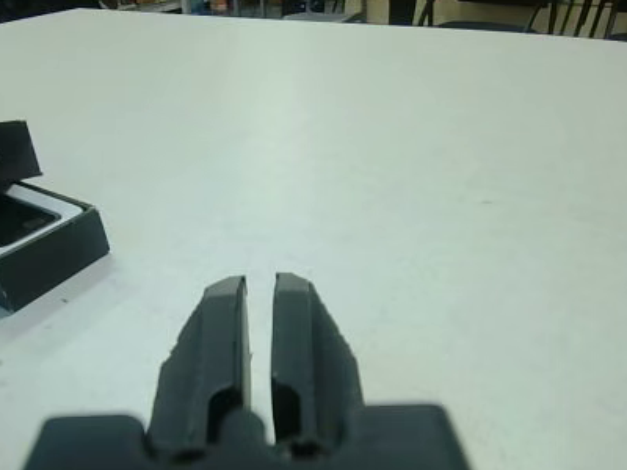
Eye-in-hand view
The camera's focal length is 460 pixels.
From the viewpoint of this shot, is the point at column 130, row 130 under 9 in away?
no
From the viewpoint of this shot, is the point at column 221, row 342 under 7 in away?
yes
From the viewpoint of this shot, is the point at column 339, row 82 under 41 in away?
yes
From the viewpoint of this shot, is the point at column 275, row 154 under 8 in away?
no
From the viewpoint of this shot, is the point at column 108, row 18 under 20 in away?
no
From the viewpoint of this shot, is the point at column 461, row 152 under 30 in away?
yes
